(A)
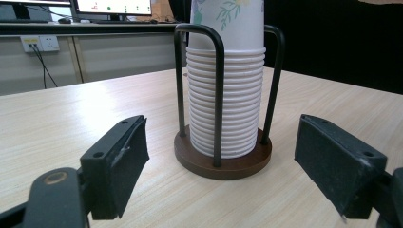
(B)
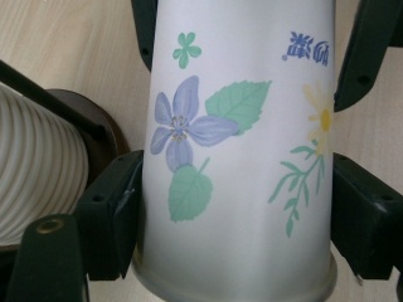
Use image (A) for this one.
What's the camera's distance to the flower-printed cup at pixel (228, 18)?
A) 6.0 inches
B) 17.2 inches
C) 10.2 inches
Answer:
A) 6.0 inches
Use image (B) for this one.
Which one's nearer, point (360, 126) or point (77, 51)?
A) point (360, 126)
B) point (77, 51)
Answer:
A) point (360, 126)
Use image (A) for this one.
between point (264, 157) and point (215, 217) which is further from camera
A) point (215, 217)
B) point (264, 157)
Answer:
B) point (264, 157)
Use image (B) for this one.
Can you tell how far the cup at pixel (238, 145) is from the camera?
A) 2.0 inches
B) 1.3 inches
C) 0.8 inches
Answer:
A) 2.0 inches
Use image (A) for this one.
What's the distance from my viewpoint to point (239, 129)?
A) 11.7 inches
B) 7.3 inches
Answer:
B) 7.3 inches
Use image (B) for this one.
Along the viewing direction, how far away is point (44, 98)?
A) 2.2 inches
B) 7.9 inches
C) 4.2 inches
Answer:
C) 4.2 inches
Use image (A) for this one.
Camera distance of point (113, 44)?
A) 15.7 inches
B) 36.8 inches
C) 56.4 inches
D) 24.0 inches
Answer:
C) 56.4 inches
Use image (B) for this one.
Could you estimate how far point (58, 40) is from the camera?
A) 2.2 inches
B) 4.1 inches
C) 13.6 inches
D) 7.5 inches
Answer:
D) 7.5 inches
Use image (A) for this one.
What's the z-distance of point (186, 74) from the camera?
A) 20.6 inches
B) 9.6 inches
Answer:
A) 20.6 inches
